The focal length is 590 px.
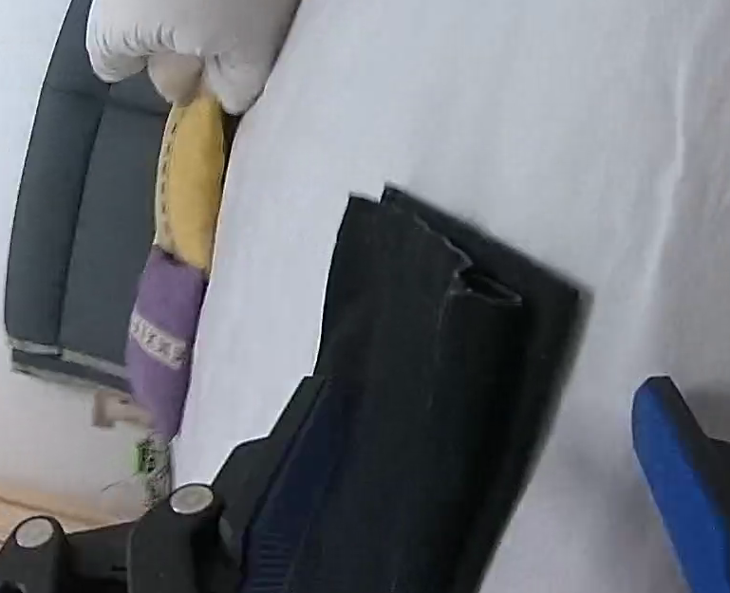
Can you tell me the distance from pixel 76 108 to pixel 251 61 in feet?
4.326

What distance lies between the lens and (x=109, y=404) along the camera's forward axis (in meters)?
2.228

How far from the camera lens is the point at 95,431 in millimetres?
2226

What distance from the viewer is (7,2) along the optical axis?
1.784 meters

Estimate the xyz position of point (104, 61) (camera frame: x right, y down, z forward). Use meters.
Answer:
(-0.583, -0.477, 1.099)

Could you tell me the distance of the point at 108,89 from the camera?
1.957 m

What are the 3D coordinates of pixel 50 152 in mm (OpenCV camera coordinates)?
(-1212, -492, 1933)

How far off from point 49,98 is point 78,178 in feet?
1.087

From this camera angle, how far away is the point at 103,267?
2.061 metres

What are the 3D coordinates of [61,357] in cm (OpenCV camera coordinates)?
(-120.1, 26.3, 206.6)

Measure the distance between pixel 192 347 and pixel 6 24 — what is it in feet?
5.222

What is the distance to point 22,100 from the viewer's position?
189.7 centimetres

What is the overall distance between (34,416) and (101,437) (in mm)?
303

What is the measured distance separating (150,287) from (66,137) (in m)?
0.917

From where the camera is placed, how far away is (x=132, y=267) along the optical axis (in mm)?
2091

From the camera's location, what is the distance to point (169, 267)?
1.435 m

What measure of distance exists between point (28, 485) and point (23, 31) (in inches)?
72.03

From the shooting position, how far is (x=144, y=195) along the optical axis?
2061 mm
